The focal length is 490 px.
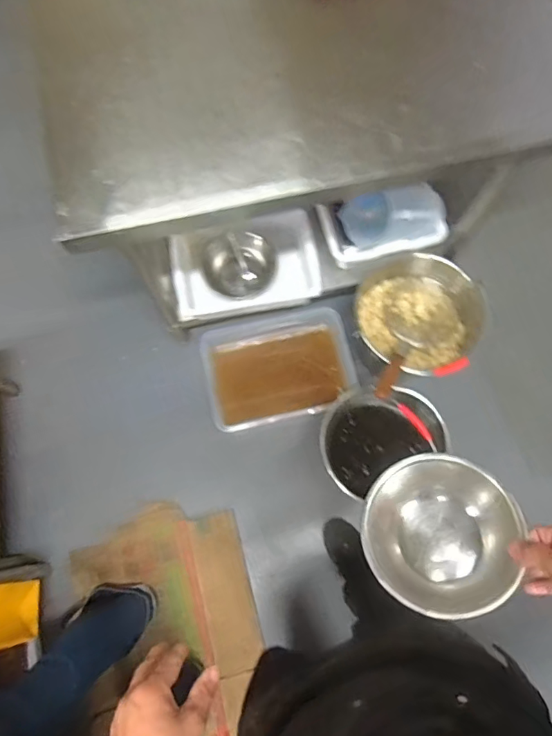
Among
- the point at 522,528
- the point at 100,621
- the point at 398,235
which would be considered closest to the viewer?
the point at 522,528

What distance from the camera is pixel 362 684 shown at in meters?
0.479

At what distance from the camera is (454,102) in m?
0.842

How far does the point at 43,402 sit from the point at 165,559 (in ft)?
1.974

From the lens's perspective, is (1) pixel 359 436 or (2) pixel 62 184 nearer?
(2) pixel 62 184

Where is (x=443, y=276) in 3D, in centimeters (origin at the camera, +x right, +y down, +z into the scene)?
(44.0, -24.1, 129.2)

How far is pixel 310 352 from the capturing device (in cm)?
140.7

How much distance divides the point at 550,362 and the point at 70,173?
152.7 centimetres

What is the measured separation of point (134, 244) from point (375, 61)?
75.5 centimetres

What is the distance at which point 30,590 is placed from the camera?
1122mm

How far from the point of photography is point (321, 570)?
1.310 meters

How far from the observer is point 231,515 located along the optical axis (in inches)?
53.07

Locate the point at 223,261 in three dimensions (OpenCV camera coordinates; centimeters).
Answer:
(-14.2, -28.4, 131.5)

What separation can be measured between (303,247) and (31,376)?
89.1 cm

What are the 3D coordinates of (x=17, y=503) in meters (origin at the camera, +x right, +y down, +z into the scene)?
(-0.706, 0.371, 1.342)

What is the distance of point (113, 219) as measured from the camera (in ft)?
2.597

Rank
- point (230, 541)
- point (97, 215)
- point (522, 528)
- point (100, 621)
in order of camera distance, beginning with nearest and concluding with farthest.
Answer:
1. point (522, 528)
2. point (97, 215)
3. point (100, 621)
4. point (230, 541)

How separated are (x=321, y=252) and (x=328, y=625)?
966 millimetres

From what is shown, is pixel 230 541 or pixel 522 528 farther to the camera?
pixel 230 541

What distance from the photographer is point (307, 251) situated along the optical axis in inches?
51.32

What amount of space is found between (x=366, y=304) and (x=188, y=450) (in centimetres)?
64.2

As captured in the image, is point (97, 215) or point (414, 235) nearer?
point (97, 215)

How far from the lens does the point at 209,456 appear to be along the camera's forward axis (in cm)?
138.2
